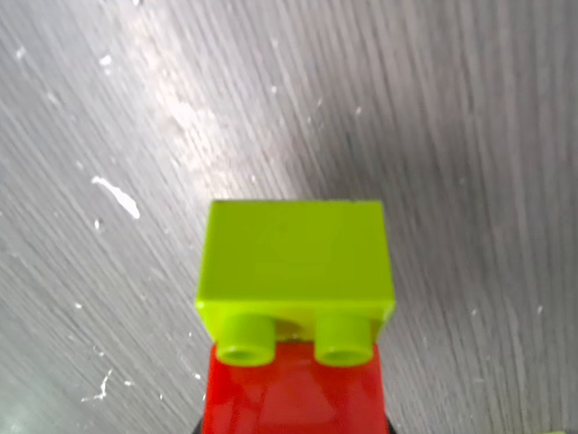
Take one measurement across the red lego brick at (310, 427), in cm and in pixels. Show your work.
Real size ≈ 3.2 cm
Endpoints: (202, 427), (387, 427)
Apparent size = 387 - 202 = 185 px
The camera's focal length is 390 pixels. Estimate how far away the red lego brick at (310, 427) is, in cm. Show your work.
Distance = focal length * real size / apparent size = 390 * 3.2 / 185 = 6.7 cm
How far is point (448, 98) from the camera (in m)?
0.092
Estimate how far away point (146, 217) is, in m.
0.120
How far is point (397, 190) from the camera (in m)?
0.106
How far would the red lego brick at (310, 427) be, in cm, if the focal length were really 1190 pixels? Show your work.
Distance = focal length * real size / apparent size = 1190 * 3.2 / 185 = 20.6 cm
